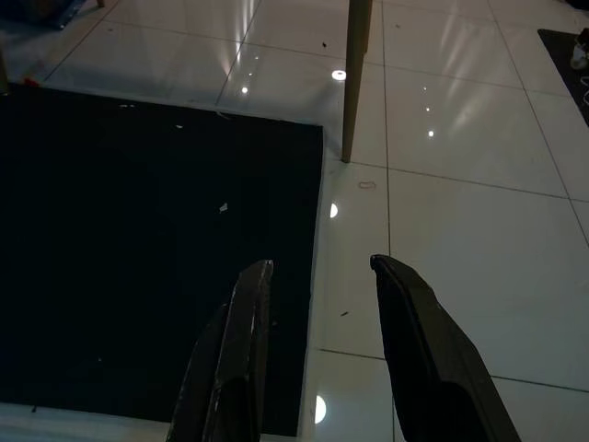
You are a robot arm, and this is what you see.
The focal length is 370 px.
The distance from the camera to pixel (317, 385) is 0.768 meters.
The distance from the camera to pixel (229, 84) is 1.317 meters.
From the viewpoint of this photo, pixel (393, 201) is 1.072 meters away.
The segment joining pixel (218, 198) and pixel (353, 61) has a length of 0.491 meters.
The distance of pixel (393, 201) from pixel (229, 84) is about 0.701 meters.
